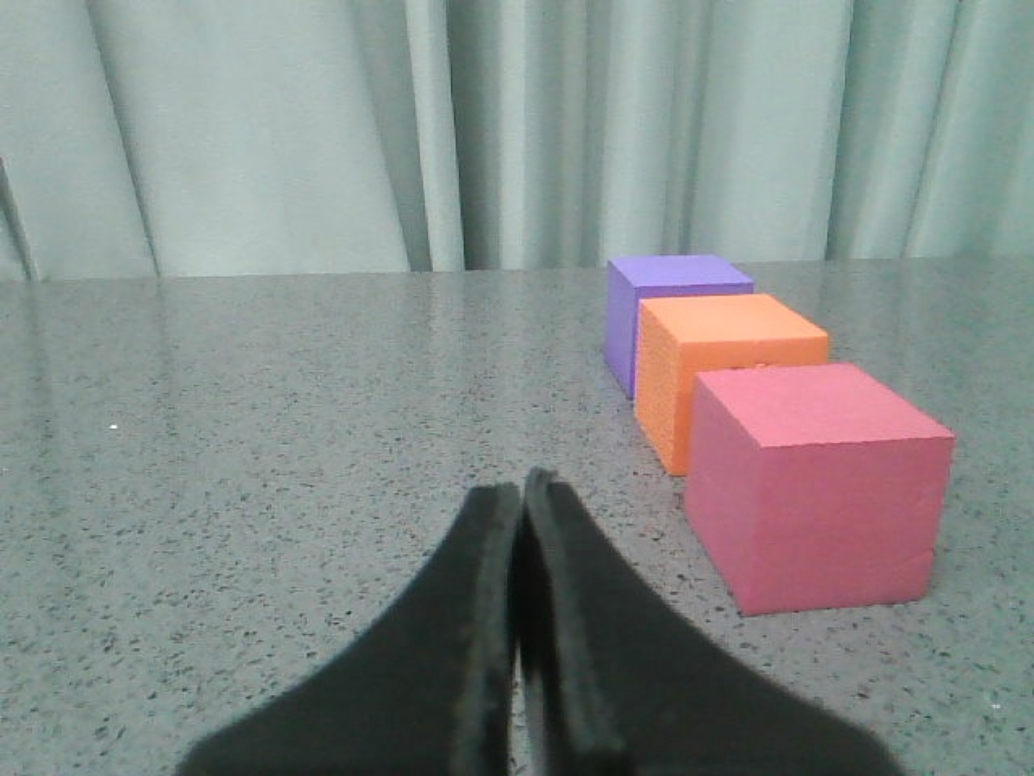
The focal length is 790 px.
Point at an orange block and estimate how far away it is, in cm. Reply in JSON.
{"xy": [690, 335], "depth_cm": 31.7}
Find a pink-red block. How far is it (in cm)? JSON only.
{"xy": [816, 484], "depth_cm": 23.4}
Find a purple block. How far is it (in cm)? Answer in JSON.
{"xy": [637, 278], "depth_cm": 39.7}
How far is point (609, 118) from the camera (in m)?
0.639
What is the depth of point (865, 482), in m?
0.235
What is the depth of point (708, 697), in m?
0.065
